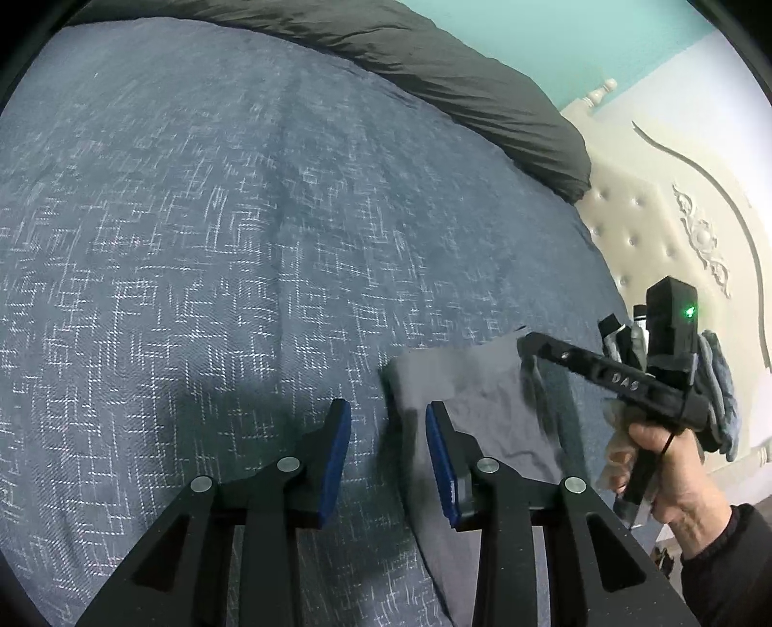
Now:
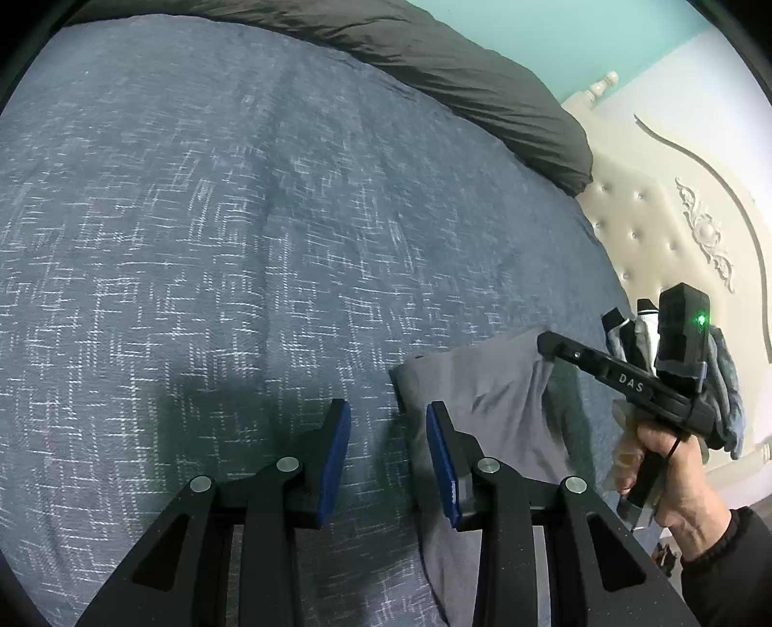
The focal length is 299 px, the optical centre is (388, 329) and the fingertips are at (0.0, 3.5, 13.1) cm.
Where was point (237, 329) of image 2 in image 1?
[254, 332]
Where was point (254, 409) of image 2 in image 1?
[270, 408]
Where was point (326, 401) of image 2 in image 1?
[331, 401]
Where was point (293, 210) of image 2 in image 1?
[303, 219]
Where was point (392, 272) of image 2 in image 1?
[396, 280]
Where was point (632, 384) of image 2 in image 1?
[626, 384]
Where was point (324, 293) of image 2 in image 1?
[333, 299]
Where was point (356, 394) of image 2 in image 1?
[363, 395]
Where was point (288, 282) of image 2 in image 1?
[300, 288]
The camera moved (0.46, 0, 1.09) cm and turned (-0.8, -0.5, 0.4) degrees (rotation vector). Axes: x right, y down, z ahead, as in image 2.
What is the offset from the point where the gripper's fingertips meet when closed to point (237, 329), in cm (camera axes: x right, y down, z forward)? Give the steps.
Match in image 1: (254, 332)
Lens distortion: too large to triangulate
Estimated depth ≈ 12.0 cm
Right of the camera ≈ -6.7 cm
Down from the camera ≈ 0.0 cm
Offset = (right, down, depth) - fingertips = (-6.7, 0.0, 12.0) - (0.0, 3.5, 13.1) = (-6.7, -3.5, -1.1) cm
Between the fingers? no
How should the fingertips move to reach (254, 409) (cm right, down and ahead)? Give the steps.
Match in image 1: (270, 408)
Lens distortion: too large to triangulate
Estimated depth ≈ 11.2 cm
Right of the camera ≈ -5.6 cm
Down from the camera ≈ 3.3 cm
Offset = (right, down, depth) - fingertips = (-5.6, 3.3, 11.2) - (0.0, 3.5, 13.1) = (-5.6, -0.2, -1.9) cm
Between the fingers? no
